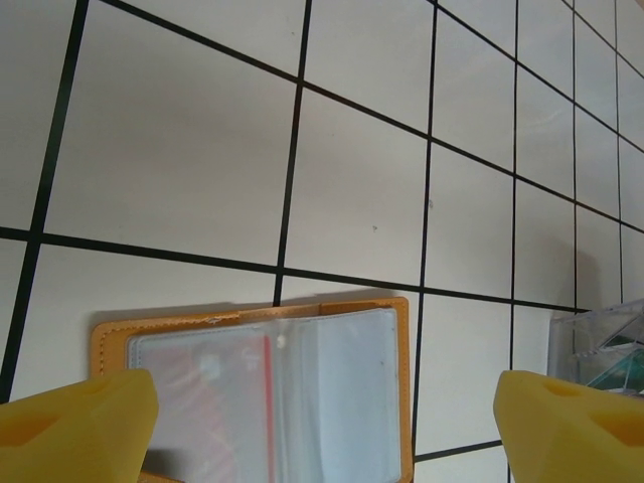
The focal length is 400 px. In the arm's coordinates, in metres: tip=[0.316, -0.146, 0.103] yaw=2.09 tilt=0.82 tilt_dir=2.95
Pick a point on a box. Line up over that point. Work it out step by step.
Box: pixel (604, 337)
Spot straight below the gripper: (204, 348)
Offset right in the picture ≈ 0.301 m
Offset up in the picture ≈ -0.010 m (measured in the arm's xy plane; from this camera angle, the point appears above the landing spot)
Picture right, in the arm's axes = (cos(yaw), sin(yaw)) = (cos(2.09), sin(2.09)) = (-0.496, 0.868)
Picture up, in the arm's axes = (-sin(yaw), cos(yaw)) = (-0.868, -0.496)
Move = offset right * picture right + offset up * picture up = 0.301 * (-0.496, 0.868) + (-0.010) * (-0.868, -0.496) = (-0.141, 0.266) m
Target = tip + move = (0.316, -0.146) + (-0.141, 0.266) = (0.175, 0.120) m
Distance to move = sqrt((-0.141)^2 + 0.266^2) = 0.301 m
Lined up to begin with (within 0.02 m)? 0.301 >= 0.02, so no
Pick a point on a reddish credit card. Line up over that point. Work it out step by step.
Reddish credit card: pixel (216, 397)
Spot straight below the gripper: (204, 348)
Offset right in the picture ≈ 0.006 m
Offset up in the picture ≈ -0.021 m
Picture right, in the arm's axes = (cos(yaw), sin(yaw)) = (cos(2.09), sin(2.09)) = (-0.496, 0.868)
Picture up, in the arm's axes = (-sin(yaw), cos(yaw)) = (-0.868, -0.496)
Move = offset right * picture right + offset up * picture up = 0.006 * (-0.496, 0.868) + (-0.021) * (-0.868, -0.496) = (0.015, 0.016) m
Target = tip + move = (0.316, -0.146) + (0.015, 0.016) = (0.331, -0.130) m
Distance to move = sqrt(0.015^2 + 0.016^2) = 0.022 m
Lined up to begin with (within 0.02 m)? 0.022 >= 0.02, so no
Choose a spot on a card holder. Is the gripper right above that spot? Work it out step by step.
Card holder: pixel (403, 333)
Spot straight below the gripper: (204, 348)
Offset right in the picture ≈ 0.114 m
Offset up in the picture ≈ 0.000 m
Picture right, in the arm's axes = (cos(yaw), sin(yaw)) = (cos(2.09), sin(2.09)) = (-0.496, 0.868)
Picture up, in the arm's axes = (-sin(yaw), cos(yaw)) = (-0.868, -0.496)
Move = offset right * picture right + offset up * picture up = 0.114 * (-0.496, 0.868) + 0.000 * (-0.868, -0.496) = (-0.057, 0.099) m
Target = tip + move = (0.316, -0.146) + (-0.057, 0.099) = (0.259, -0.047) m
Distance to move = sqrt((-0.057)^2 + 0.099^2) = 0.114 m
Lined up (within 0.02 m)? 0.114 >= 0.02, so no
